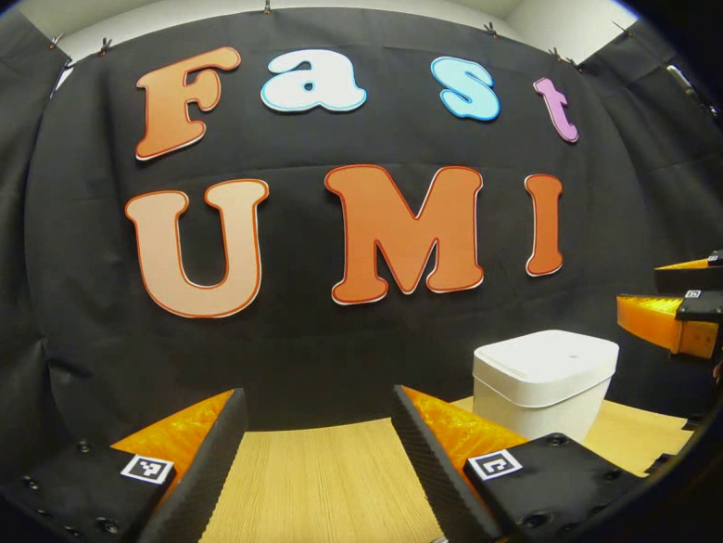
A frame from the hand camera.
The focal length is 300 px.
viewer distance to point [267, 277]: 47.4 cm
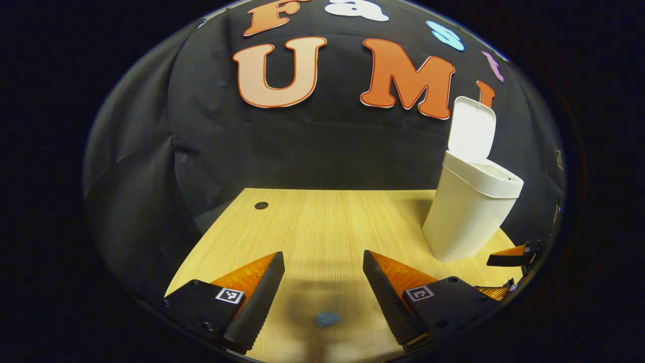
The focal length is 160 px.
viewer distance to point [335, 176]: 52.9 cm
